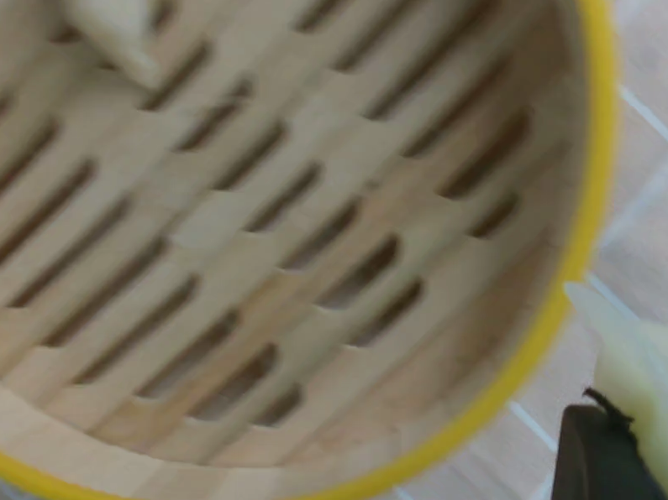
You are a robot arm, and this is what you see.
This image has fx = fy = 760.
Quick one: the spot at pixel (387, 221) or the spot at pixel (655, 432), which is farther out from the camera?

the spot at pixel (387, 221)

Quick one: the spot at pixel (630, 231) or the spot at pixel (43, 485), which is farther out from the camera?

the spot at pixel (630, 231)

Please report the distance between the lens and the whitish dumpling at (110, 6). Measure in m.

0.208m

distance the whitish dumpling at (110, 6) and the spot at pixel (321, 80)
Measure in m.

0.058m

